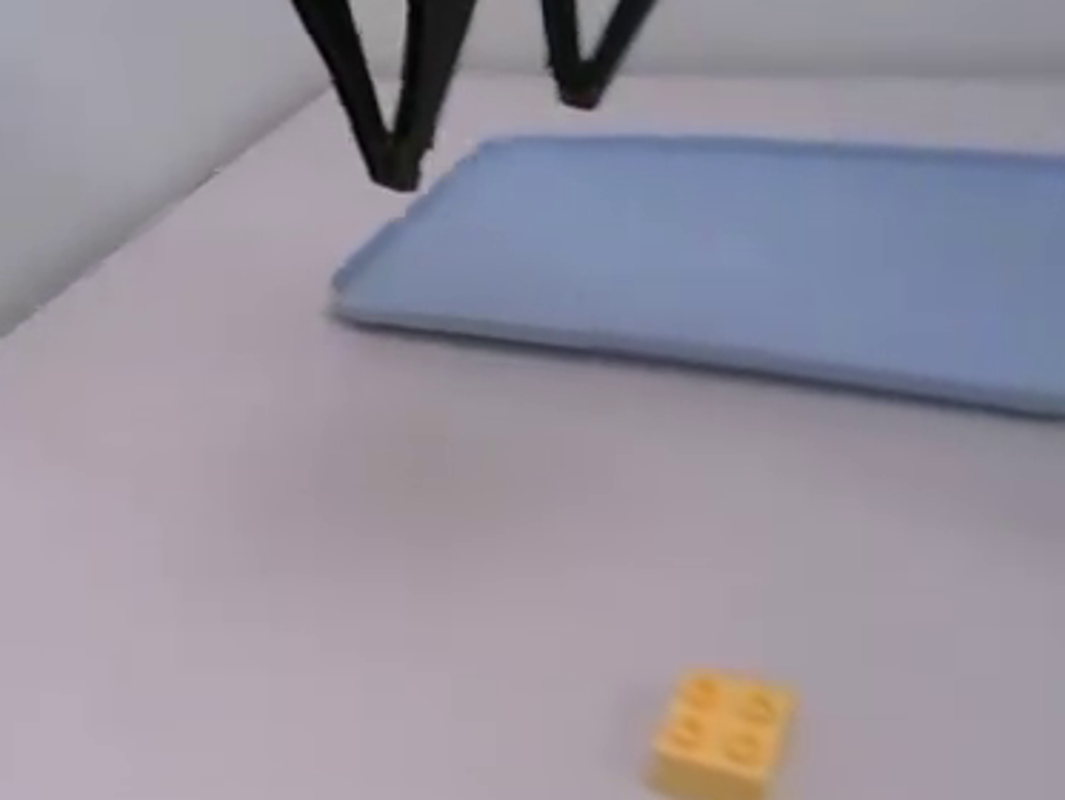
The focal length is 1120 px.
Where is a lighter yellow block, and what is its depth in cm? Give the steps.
Location: (718, 750)
Opposite edges: (664, 720), (780, 759)
Apparent span = √((780 − 664)² + (759 − 720)²) = 122 px
Real span ≈ 3.3 cm
Depth = focal length × real span / apparent span = 1120 × 3.3 / 122 = 30.3 cm
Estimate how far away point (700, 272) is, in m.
0.575
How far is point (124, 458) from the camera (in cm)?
49.9
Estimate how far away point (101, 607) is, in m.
0.419
